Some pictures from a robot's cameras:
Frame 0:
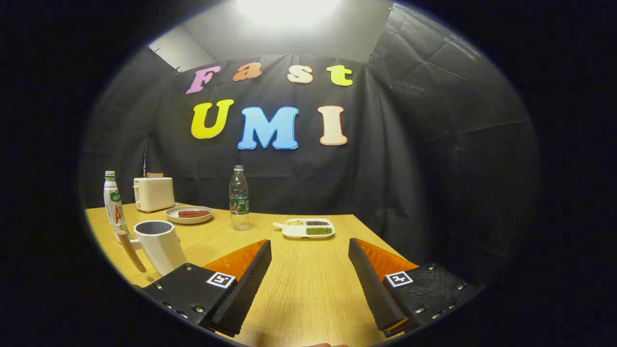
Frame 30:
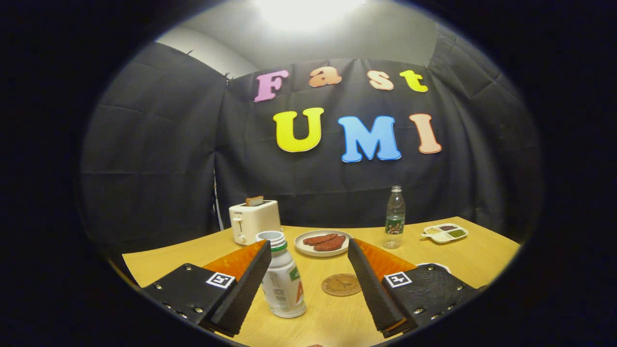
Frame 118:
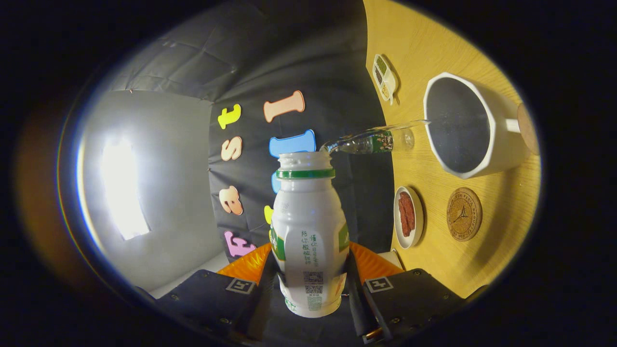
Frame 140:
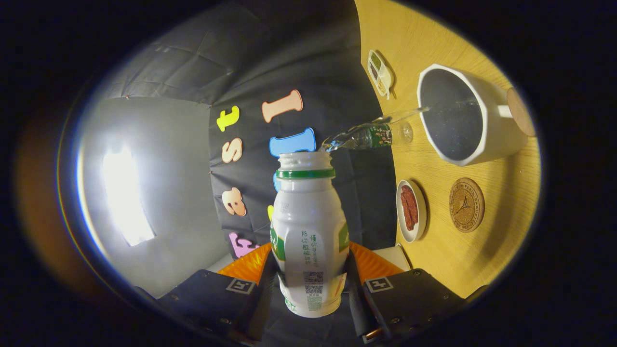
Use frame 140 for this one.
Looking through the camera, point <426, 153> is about 26cm away.
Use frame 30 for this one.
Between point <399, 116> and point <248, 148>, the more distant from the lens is point <248, 148>.
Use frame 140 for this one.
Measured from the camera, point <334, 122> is 70cm away.
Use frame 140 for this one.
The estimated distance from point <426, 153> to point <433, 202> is 12cm.
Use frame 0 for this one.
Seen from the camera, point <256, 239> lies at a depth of 36cm.
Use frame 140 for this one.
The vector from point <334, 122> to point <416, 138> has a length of 48cm.
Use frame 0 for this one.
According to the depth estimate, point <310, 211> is 78cm from the camera.
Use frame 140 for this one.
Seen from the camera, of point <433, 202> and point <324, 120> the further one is point <324, 120>.
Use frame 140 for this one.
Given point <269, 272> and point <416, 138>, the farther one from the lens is point <416, 138>.
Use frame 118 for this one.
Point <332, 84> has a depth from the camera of 67cm.
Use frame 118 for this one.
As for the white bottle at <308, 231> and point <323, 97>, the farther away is point <323, 97>.
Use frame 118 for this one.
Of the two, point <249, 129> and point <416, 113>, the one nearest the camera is point <416, 113>.
